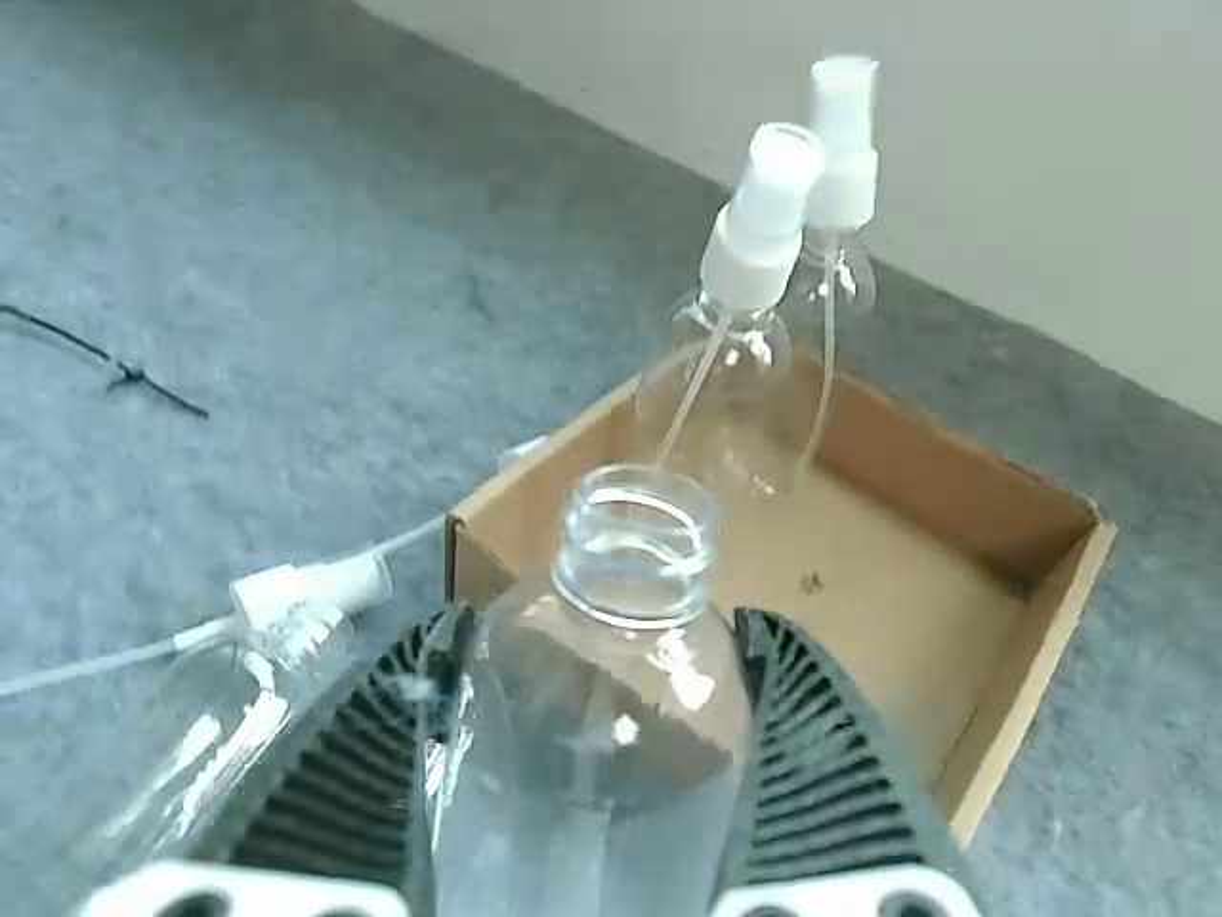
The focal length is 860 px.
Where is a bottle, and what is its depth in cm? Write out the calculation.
Location: (600, 736)
Edges: (459, 691), (745, 691)
Apparent span = 745 - 459 = 286 px
True span: about 3.6 cm
Depth = focal length * true span / apparent span = 860 * 3.6 / 286 = 10.8 cm
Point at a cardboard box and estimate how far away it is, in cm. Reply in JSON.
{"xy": [927, 558], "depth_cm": 31.4}
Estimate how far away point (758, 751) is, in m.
0.093
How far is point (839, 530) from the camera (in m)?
0.317
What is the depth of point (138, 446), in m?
0.295
